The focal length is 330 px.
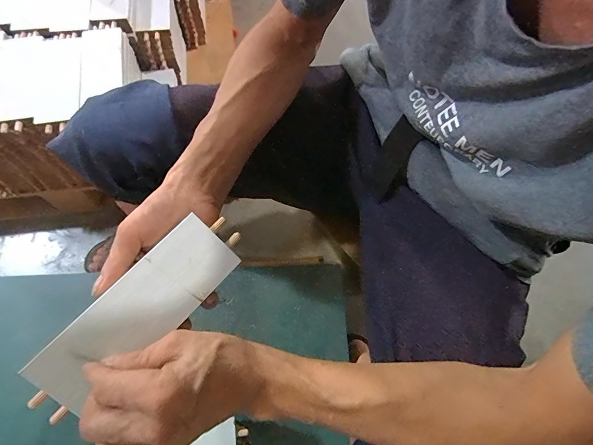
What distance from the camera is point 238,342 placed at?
0.27m

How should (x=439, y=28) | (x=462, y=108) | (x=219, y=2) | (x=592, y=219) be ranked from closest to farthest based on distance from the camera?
(x=592, y=219), (x=439, y=28), (x=462, y=108), (x=219, y=2)

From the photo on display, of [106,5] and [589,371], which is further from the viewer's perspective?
[106,5]

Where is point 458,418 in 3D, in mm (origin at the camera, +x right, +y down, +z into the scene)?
(117, 141, 241)

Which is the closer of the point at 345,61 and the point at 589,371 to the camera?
the point at 589,371

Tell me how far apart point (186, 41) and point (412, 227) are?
0.80 meters

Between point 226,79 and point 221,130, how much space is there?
67mm

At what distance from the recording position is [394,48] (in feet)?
1.02

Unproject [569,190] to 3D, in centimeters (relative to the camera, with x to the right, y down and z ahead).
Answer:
(18.2, -2.1, 22.2)

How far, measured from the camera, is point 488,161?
0.918 ft

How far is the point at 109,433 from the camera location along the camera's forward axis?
21.6 centimetres

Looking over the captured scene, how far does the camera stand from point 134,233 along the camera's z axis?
0.29 metres

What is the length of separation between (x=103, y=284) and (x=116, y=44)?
508mm

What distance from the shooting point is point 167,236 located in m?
0.30

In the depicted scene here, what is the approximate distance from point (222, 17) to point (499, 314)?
100.8cm

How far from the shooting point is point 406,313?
35.2cm

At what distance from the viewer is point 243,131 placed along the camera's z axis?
1.148 ft

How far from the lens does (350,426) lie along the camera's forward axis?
0.26m

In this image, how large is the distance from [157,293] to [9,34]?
0.61m

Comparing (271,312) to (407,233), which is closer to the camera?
(407,233)

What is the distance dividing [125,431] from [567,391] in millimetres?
301

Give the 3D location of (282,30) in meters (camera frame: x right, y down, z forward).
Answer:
(-0.015, -0.204, 0.354)

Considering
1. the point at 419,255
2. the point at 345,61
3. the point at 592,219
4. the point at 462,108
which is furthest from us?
the point at 345,61
